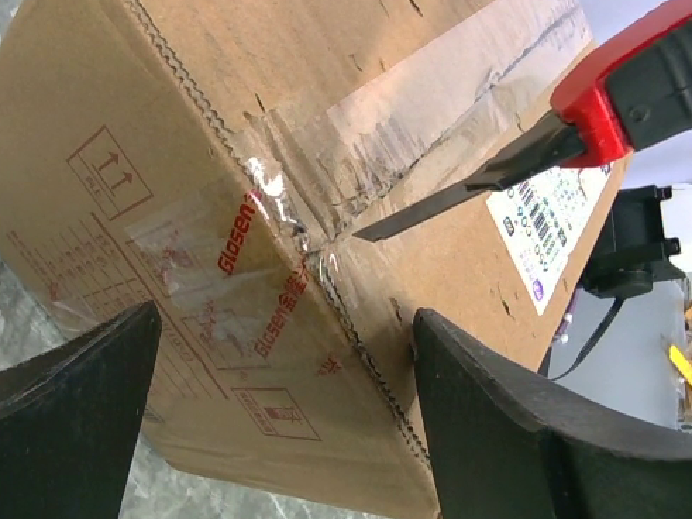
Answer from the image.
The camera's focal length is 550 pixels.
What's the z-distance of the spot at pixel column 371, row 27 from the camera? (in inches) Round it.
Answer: 6 in
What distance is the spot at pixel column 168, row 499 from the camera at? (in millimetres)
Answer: 284 mm
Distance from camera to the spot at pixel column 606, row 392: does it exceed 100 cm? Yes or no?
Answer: no
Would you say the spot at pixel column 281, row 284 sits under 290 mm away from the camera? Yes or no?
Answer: yes
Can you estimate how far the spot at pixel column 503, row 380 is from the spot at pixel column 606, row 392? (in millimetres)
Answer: 681 mm
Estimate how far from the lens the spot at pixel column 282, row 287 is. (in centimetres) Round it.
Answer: 13 cm
